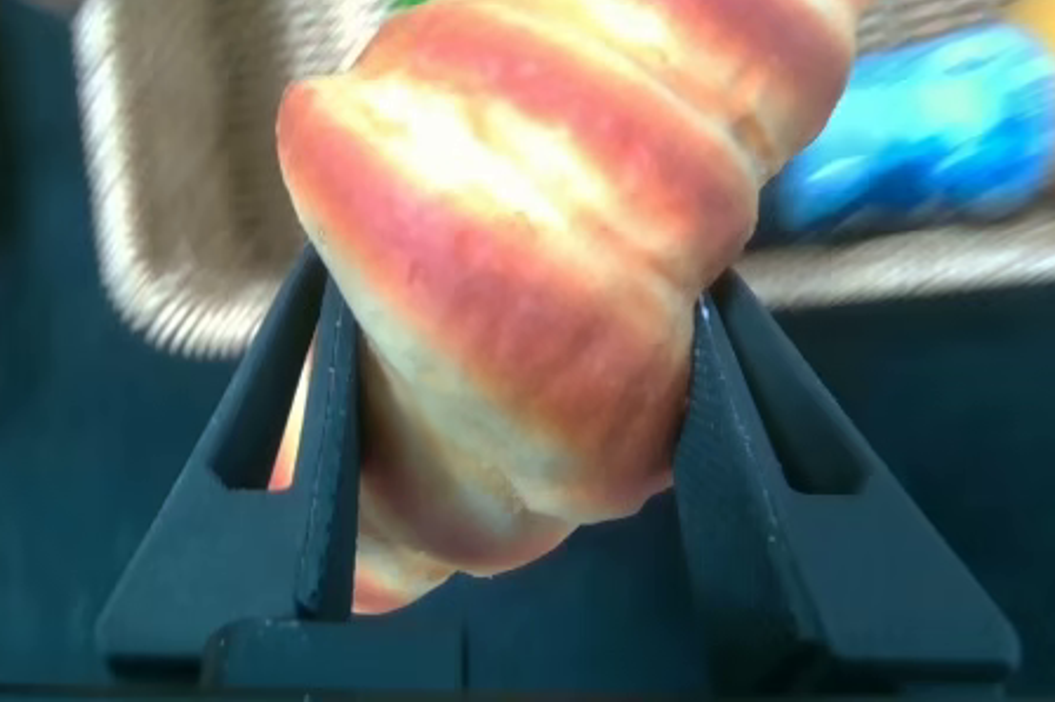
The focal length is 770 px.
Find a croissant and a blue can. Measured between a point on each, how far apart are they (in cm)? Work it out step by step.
Croissant: at (540, 147), depth: about 9.2 cm
Blue can: at (933, 149), depth: about 18.2 cm
Difference in the image plane: about 10.6 cm
Depth difference = 18.2 - 9.2 = 9.0 cm
Total distance = sqrt(difference in the image plane^2 + depth difference^2) = sqrt(10.6^2 + 9.0^2) = 13.9 cm
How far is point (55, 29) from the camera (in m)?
0.256
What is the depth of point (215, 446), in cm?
8.1
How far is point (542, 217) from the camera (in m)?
0.089
